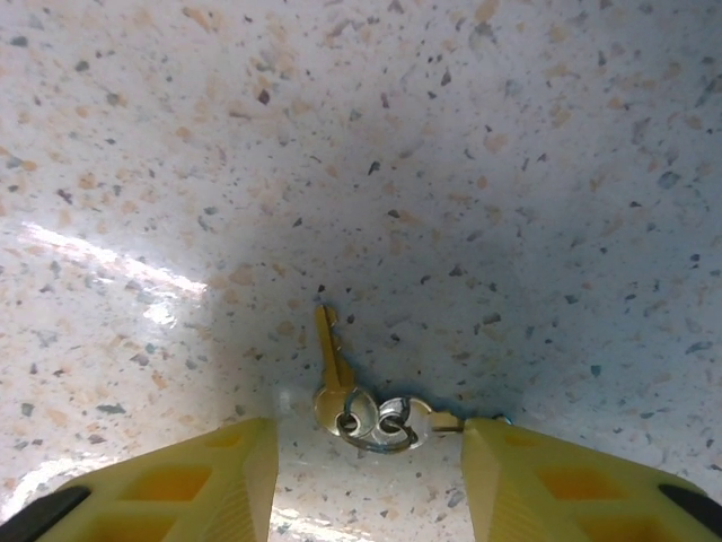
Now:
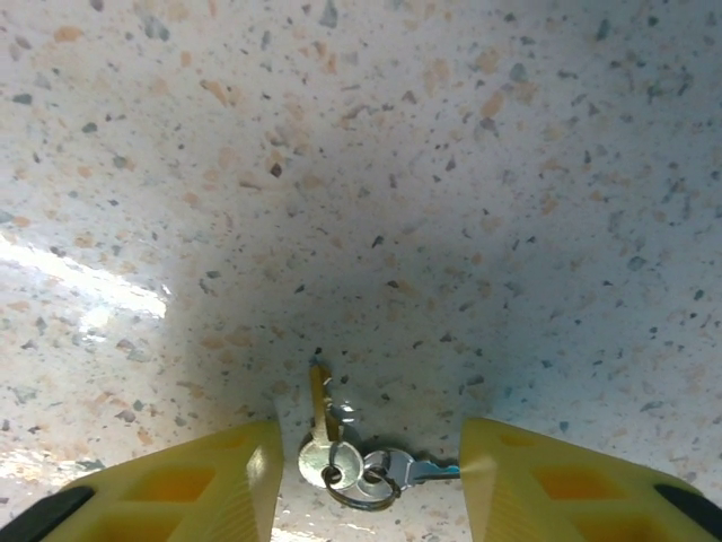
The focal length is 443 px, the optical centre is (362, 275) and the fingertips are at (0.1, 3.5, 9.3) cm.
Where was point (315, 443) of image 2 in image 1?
[326, 389]
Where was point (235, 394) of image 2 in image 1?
[242, 336]
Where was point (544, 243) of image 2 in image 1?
[557, 161]
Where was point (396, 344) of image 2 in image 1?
[402, 280]
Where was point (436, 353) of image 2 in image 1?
[445, 289]
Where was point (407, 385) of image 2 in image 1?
[418, 325]
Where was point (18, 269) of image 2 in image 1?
[30, 213]
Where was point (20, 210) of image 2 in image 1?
[27, 154]
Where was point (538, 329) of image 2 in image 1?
[558, 259]
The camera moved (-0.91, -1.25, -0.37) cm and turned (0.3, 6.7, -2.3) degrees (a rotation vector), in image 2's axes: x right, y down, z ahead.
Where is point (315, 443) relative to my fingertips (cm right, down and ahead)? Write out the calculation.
Match in image 1: (326, 389)
Lens distortion: small
With the camera's turn undone = (326, 389) rotated by (-0.3, -6.7, 2.3) degrees = (268, 391)
Shift in y = 391 - 443 = -52 px
Pixels from centre = 391 - 275 = 116 px
Depth = (focal length × move down - pixels from centre × move ahead) / shift = (443 × (-1.25) - 116 × (-0.37)) / (-52) = (-553.75 - (-42.92)) / (-52) = -510.83 / (-52) = 9.8 cm
Right of the camera = (x - centre x) × depth / focal length = (315 - 362) × 9.8 / 443 = -1.0 cm
Down from the camera = (y - centre y) × depth / focal length = (443 - 275) × 9.8 / 443 = 3.7 cm
Offset = (right, down, depth) - fingertips = (-1.0, 3.7, 9.8) - (0.1, 3.5, 9.3) = (-1.1, 0.2, 0.5) cm
Between the fingers? yes
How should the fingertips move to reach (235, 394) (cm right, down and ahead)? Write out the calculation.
Match in image 1: (242, 336)
Lens distortion: small
With the camera's turn undone = (242, 336) rotated by (-0.3, -6.7, 2.3) degrees = (182, 335)
Shift in y = 335 - 394 = -59 px
Pixels from centre = 335 - 275 = 60 px
Depth = (focal length × move down - pixels from centre × move ahead) / shift = (443 × (-1.25) - 60 × (-0.37)) / (-59) = (-553.75 - (-22.2)) / (-59) = -531.55 / (-59) = 9.0 cm
Right of the camera = (x - centre x) × depth / focal length = (235 - 362) × 9.0 / 443 = -2.6 cm
Down from the camera = (y - centre y) × depth / focal length = (394 - 275) × 9.0 / 443 = 2.4 cm
Offset = (right, down, depth) - fingertips = (-2.6, 2.4, 9.0) - (0.1, 3.5, 9.3) = (-2.7, -1.1, -0.3) cm
Between the fingers? maybe
